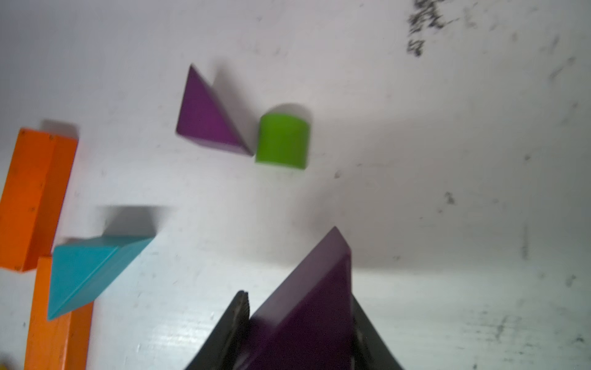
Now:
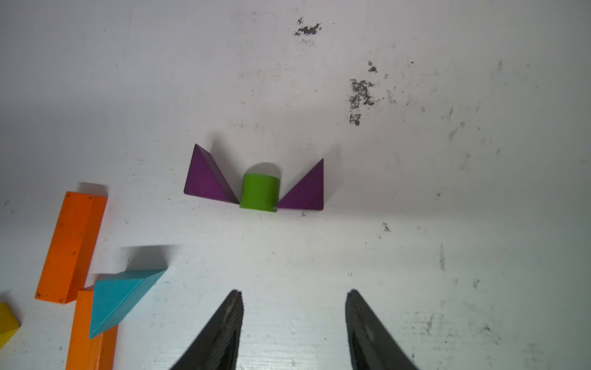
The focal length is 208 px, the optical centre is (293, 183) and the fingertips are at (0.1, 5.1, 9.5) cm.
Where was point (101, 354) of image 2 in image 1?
[69, 337]
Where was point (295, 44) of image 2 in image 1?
out of view
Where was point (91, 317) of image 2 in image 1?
[50, 293]
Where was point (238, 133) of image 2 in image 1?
[252, 61]
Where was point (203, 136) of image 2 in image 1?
[205, 64]
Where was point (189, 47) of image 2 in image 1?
out of view
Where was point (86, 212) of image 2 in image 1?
[47, 157]
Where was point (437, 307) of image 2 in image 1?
[513, 308]
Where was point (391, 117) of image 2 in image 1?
[468, 47]
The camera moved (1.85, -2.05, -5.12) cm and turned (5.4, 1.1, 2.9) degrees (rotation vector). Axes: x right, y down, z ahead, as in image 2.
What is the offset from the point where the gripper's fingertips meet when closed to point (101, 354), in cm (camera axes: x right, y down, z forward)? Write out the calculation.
Same point in image 1: (69, 337)
Lens distortion: small
Corrected for the turn = (69, 337) rotated by (-5.4, -1.1, -2.9) degrees = (50, 387)
Parallax in x = 50 − 101 = -51 px
Pixels from centre = 50 − 293 = -243 px
Depth = (focal length × move right − pixels from centre × move ahead) / parallax = (208 × 1.85 − (-243) × (-5.12)) / (-51) = (384.8 − 1244.16) / (-51) = -859.36 / (-51) = 16.9 cm
Right of the camera ≈ -15.7 cm
Down from the camera ≈ 13.0 cm
From the fingertips = (right, down, depth) − fingertips = (-15.7, 13.0, 16.9) − (0.1, 5.1, 9.5) = (-15.8, 7.9, 7.4) cm
Between the fingers? no
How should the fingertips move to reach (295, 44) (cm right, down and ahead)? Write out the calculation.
Same point in image 1: out of view, so can't triangulate
Depth ≈ 22.7 cm
Right of the camera ≈ 0.1 cm
Down from the camera ≈ -14.1 cm
From the fingertips = (right, down, depth) − fingertips = (0.1, -14.1, 22.7) − (0.1, 5.1, 9.5) = (0.0, -19.2, 13.2) cm
Between the fingers? no
